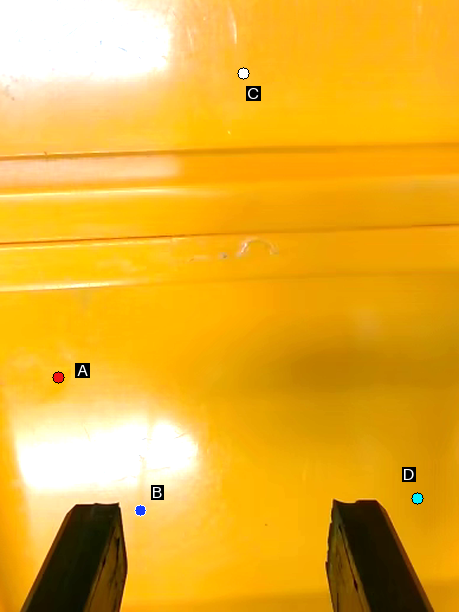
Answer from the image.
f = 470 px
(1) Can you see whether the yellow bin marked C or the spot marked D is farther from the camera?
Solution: The spot marked D
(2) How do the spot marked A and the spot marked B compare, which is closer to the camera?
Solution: The spot marked A
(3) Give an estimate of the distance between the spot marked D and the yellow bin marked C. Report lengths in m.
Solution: 0.244m
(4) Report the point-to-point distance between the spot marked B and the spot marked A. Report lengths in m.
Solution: 0.093m
